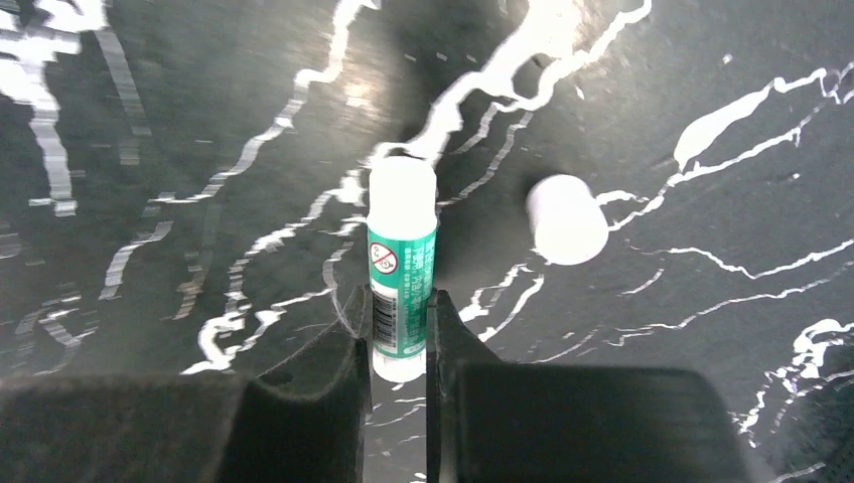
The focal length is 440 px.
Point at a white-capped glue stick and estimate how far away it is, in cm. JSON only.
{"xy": [401, 183], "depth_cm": 11.0}
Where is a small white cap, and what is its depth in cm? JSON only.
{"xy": [564, 211], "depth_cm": 12.4}
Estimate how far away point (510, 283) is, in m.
0.159
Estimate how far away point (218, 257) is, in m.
0.161
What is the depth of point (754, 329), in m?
0.163
